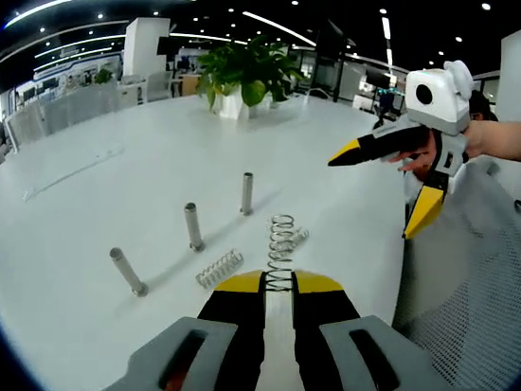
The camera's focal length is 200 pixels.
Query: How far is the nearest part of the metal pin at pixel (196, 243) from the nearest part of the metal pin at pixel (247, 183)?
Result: 7 cm.
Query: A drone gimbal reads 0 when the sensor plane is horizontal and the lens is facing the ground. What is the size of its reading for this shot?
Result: 55°.
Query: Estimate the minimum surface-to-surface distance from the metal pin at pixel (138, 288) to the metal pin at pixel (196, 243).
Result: 7 cm.
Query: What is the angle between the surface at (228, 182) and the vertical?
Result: 90°.
